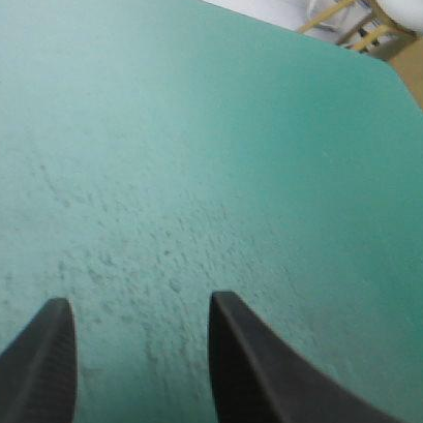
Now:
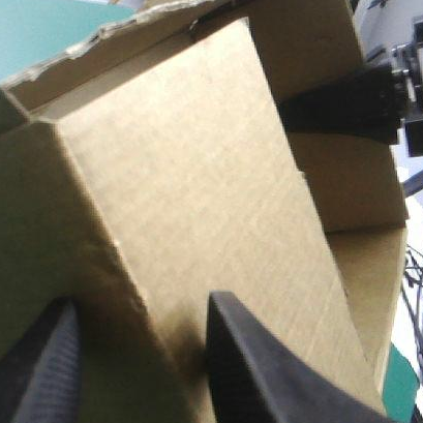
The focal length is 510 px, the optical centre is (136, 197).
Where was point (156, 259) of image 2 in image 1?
out of view
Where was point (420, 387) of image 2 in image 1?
out of view
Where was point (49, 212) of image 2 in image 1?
out of view
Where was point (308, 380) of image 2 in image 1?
on the gripper
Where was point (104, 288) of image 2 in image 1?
out of view
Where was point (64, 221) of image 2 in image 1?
out of view
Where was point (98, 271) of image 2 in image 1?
out of view
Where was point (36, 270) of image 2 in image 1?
out of view
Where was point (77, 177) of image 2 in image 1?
out of view
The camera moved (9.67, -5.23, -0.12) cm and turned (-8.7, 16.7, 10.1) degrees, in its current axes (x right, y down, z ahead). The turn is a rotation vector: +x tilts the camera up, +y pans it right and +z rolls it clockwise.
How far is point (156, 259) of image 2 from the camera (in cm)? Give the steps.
Match in image 1: out of view, so can't triangulate
Estimated depth: about 11.2 cm
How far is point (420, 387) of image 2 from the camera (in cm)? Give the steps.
Match in image 1: out of view, so can't triangulate
Estimated depth: about 78.5 cm
